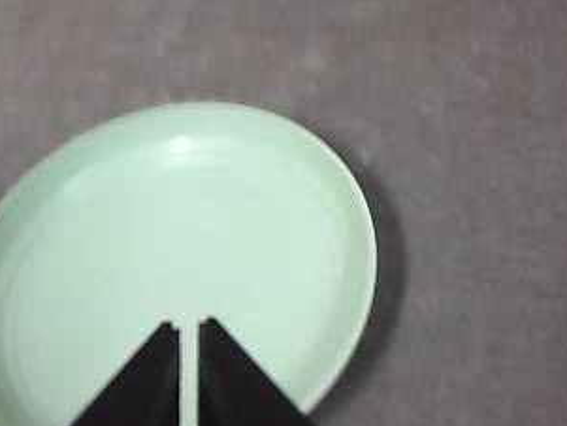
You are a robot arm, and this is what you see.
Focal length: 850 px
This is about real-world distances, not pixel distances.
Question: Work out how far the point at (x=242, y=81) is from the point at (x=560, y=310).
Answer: 21.2 cm

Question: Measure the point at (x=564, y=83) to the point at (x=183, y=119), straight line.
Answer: 19.2 cm

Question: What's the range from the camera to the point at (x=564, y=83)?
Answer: 43.9 cm

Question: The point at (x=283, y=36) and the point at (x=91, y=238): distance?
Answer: 16.9 cm

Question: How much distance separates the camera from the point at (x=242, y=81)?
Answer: 48.5 cm

